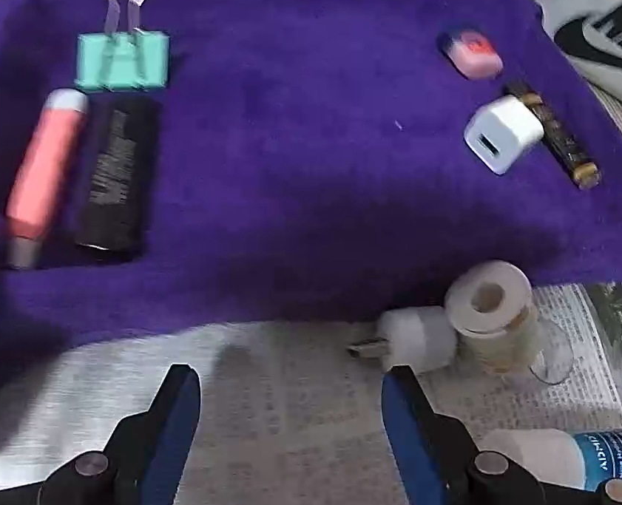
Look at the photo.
The point at (601, 95) is how far from the camera (cm)? Round it. Answer in JSON.
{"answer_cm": 31}

Not the pixel distance, the real one: how far is the point at (182, 349) from the point at (495, 160) (cm)? Round it. Answer in JSON.
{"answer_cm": 17}

Range to the point at (133, 31) (cm)? Round it. Answer in JSON.
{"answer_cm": 18}

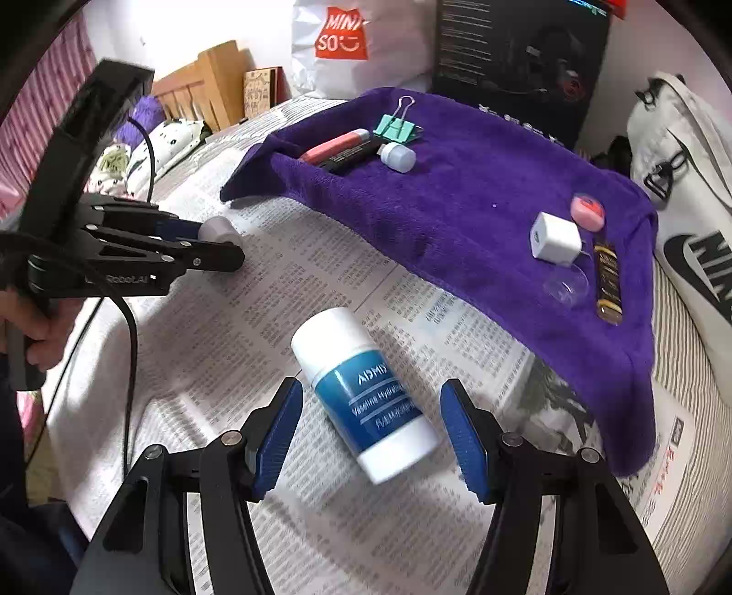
The point at (360, 411) is how far from the camera (cm)? Round it. Answer in JSON.
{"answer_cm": 10}

Not the pixel distance, the real one: how far is the point at (398, 186) from the point at (395, 524) (cm)? Round it. Answer in JSON.
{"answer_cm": 23}

Range to the point at (395, 524) (cm)? Round it. Answer in JSON.
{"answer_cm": 10}

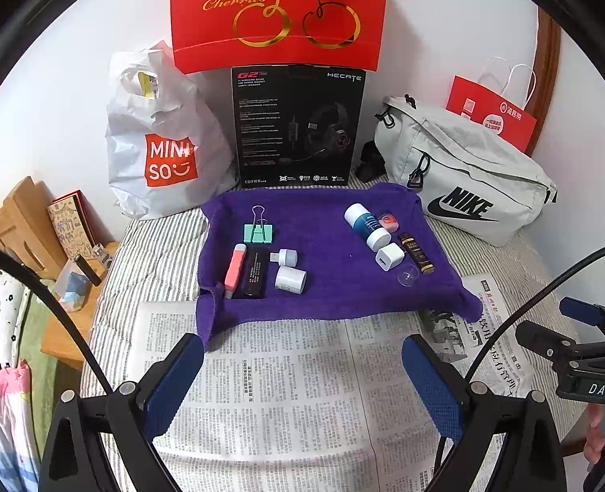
The point at (98, 278) is how far from the camera (cm)? Round it. Answer in JSON.
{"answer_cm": 48}

Not the pixel distance, the real one: how far is the point at (244, 458) from the point at (233, 180) (cm)? Round it. Answer in JSON.
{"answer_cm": 44}

Range to the point at (244, 458) (cm)? Round it. Answer in JSON.
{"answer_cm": 17}

